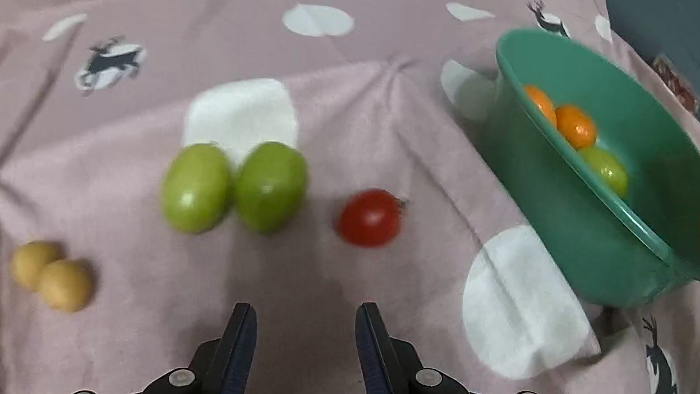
Query: How wide does the hand have to open to take the dark red tomato at x=370, y=218 in meters? Number only.
Result: 0.029
Query: Which sits in front relative to the camera, the dark red tomato at x=370, y=218 or the cloth at x=245, y=0?
Result: dark red tomato
